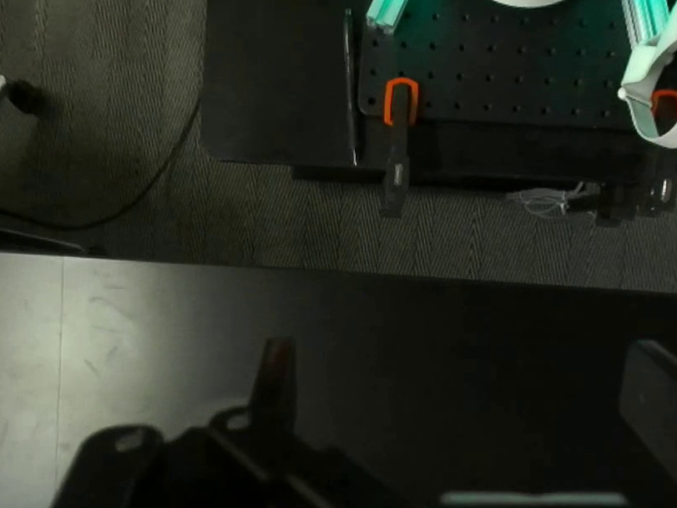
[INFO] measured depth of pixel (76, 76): 1.50 metres
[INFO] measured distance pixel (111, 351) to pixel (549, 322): 0.46 metres
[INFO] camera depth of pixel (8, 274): 0.67 metres
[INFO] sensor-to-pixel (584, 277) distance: 1.37 metres
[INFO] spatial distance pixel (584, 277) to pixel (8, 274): 1.15 metres
